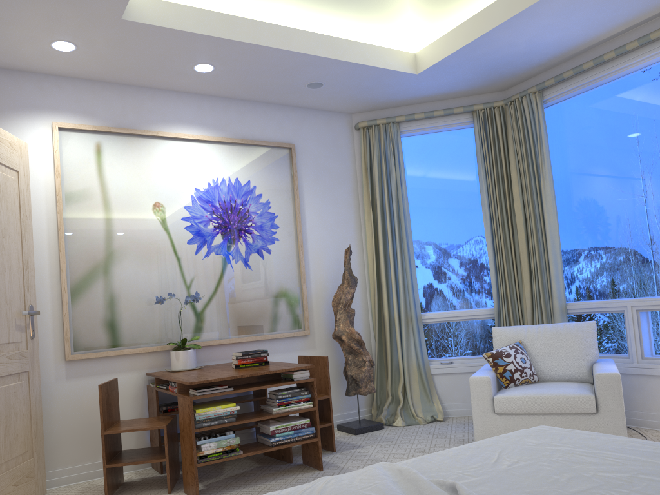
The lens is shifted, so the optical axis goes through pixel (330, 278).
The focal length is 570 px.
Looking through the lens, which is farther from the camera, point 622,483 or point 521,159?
point 521,159

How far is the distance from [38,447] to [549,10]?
3.77 m

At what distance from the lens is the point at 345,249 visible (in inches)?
171

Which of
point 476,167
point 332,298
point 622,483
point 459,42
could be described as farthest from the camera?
point 476,167

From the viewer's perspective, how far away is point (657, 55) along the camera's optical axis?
11.4 feet

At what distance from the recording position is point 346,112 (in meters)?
4.66

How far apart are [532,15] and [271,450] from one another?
2.87 metres

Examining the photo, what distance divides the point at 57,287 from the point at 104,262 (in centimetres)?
31

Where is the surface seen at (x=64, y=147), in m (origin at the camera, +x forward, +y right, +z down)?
(3.53, -1.65, -0.81)

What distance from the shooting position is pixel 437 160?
4628 millimetres

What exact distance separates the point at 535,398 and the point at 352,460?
1.12 meters

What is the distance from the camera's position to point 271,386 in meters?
3.13

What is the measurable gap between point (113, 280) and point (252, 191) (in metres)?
1.18

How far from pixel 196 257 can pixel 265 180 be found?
79 cm

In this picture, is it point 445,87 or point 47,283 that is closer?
point 47,283

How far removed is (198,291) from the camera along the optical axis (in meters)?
3.89

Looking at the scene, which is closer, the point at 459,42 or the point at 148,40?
the point at 148,40

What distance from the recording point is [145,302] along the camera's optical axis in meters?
3.70

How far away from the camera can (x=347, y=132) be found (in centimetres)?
467

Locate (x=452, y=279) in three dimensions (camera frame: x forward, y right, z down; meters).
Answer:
(4.57, 0.98, 0.01)

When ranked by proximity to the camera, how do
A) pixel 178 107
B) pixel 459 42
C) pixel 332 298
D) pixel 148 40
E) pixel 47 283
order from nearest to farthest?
pixel 148 40
pixel 47 283
pixel 459 42
pixel 178 107
pixel 332 298

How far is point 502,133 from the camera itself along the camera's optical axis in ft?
14.5

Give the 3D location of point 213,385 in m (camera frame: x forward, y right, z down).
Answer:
(3.18, -0.65, 0.60)
